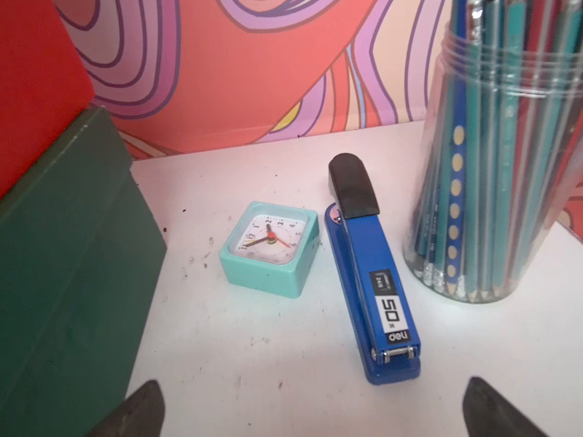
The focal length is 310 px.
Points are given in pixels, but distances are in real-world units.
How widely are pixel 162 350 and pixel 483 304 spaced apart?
8.60 inches

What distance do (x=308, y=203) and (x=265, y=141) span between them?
0.522 feet

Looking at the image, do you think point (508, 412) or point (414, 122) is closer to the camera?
point (508, 412)

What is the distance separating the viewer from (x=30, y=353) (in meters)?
0.125

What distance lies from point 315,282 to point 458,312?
0.334 ft

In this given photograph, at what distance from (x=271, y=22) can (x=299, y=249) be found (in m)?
0.267

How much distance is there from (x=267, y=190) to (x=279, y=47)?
0.171 m

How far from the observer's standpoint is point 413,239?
22.4 cm

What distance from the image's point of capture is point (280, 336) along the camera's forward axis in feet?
0.672

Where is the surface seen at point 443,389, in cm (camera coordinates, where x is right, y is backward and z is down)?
(8.7, -16.9, 9.1)

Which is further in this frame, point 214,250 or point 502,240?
point 214,250

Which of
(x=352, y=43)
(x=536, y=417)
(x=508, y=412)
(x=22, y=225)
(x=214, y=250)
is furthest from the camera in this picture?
(x=352, y=43)

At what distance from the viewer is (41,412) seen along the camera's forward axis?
0.127 metres

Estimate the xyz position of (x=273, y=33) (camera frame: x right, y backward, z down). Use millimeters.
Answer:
(-19, -362, -200)

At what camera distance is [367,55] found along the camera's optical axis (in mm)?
375

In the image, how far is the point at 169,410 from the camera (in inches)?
7.09

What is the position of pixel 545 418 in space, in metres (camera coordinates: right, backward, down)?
(0.136, -0.153, 0.100)

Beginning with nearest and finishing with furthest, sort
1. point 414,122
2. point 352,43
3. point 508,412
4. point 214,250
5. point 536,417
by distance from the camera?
point 508,412 < point 536,417 < point 214,250 < point 352,43 < point 414,122

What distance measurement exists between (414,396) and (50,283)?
186mm

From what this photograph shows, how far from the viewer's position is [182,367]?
0.197 m

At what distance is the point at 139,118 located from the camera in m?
0.411

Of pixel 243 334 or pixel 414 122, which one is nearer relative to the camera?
pixel 243 334

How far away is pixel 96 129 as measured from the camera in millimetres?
182
